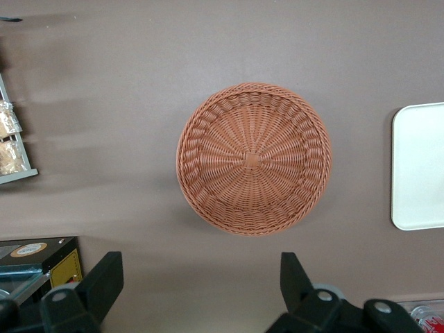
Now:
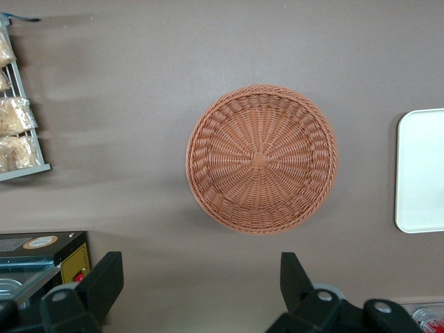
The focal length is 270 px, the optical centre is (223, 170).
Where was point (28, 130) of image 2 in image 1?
[13, 135]
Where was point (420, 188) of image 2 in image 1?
[416, 184]
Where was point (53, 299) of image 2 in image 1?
on the gripper
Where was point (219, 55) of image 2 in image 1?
[208, 52]
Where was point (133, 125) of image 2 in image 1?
[122, 127]
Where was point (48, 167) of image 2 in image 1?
[35, 172]
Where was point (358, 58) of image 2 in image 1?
[350, 53]
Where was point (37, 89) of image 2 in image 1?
[20, 92]
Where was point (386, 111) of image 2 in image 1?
[380, 107]
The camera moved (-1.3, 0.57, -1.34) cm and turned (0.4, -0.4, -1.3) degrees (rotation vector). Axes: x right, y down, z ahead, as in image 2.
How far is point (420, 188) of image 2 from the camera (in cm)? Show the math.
In image 1: (416, 184)
Lens distortion: small
Corrected for the turn = (416, 184) rotated by (-0.4, 0.4, 1.3) degrees = (419, 190)
Parallax in y = 190 - 188 = 2 px, too small to triangulate
Depth ≈ 57.6 cm
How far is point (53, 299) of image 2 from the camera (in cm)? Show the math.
In image 1: it moves with the camera, so can't triangulate
Depth ≈ 10.1 cm
